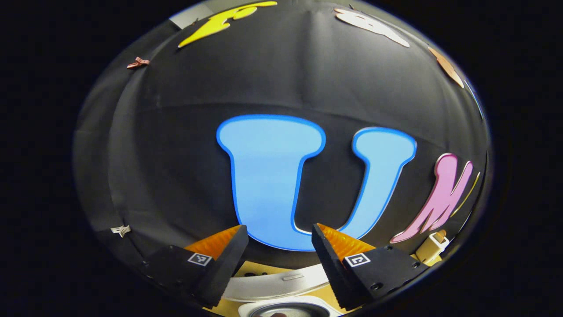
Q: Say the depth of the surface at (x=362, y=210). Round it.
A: Approx. 0.20 meters.
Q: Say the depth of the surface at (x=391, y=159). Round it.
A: Approx. 0.18 meters.
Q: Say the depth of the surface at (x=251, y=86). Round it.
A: Approx. 0.19 meters.
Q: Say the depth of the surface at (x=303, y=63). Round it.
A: Approx. 0.17 meters.
